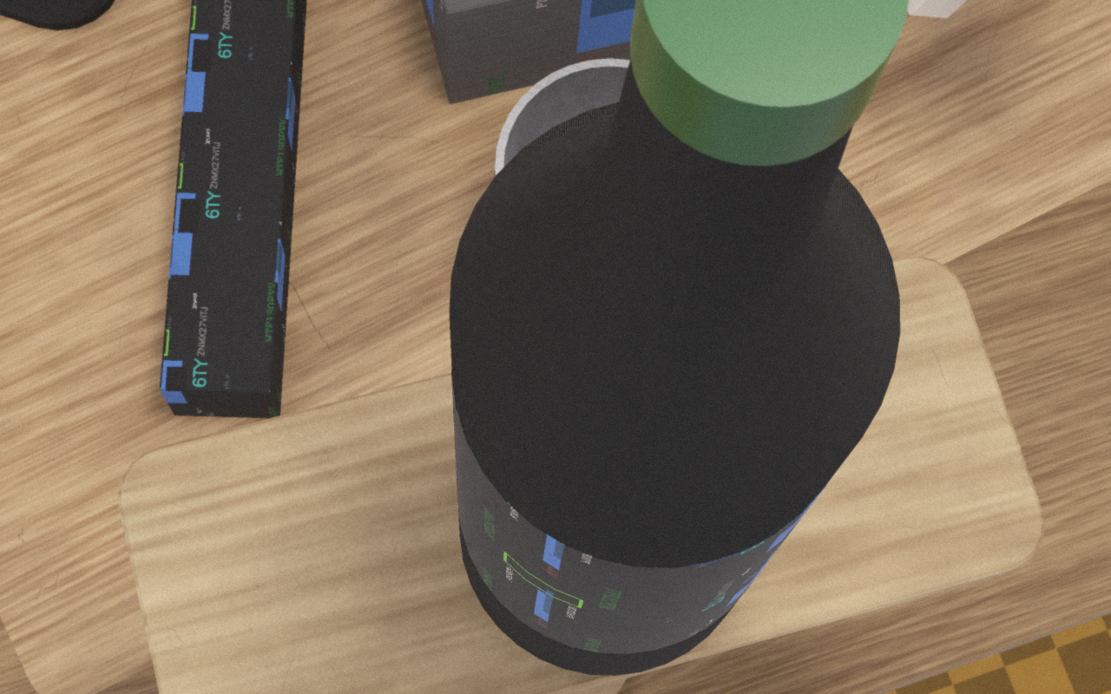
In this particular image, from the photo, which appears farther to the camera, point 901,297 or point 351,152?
point 351,152

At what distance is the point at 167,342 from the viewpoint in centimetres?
72.4

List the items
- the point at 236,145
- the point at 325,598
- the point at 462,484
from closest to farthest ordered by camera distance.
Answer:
the point at 462,484 < the point at 325,598 < the point at 236,145

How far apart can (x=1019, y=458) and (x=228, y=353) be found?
0.322 metres

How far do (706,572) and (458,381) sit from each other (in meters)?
0.064

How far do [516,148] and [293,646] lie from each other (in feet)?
0.875

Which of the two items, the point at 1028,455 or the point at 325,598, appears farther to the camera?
the point at 1028,455

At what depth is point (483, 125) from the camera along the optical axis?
796 mm

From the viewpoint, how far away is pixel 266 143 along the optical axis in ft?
2.454

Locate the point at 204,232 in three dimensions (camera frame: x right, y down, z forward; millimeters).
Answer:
(-133, -43, 737)

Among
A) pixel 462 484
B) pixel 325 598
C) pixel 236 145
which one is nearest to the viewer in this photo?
pixel 462 484

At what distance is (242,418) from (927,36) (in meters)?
0.324

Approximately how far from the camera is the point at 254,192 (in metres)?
0.742

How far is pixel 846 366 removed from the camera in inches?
12.00

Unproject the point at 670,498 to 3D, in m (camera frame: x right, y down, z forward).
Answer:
(0.018, 0.024, 0.310)

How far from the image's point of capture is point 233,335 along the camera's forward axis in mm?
725

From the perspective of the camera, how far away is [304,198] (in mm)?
784

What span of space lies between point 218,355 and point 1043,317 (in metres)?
0.326

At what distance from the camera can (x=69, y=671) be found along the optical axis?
72.6cm

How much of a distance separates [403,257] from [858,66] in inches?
22.49

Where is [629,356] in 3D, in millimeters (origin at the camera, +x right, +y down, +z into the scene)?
(11, 1, 287)

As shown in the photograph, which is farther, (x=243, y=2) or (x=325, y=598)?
(x=243, y=2)

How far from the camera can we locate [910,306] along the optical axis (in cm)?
52.6
